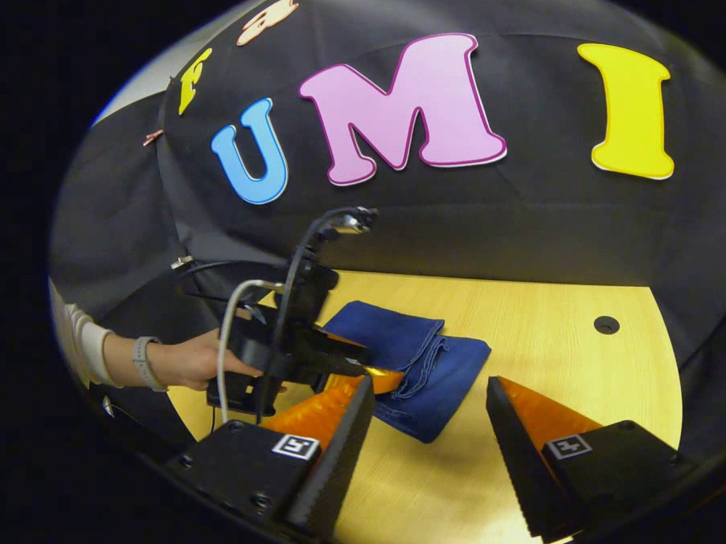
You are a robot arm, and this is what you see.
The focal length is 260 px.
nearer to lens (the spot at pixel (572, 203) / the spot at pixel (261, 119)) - The spot at pixel (572, 203).
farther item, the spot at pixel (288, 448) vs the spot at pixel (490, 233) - The spot at pixel (490, 233).
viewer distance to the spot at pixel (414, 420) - 32.1 cm.
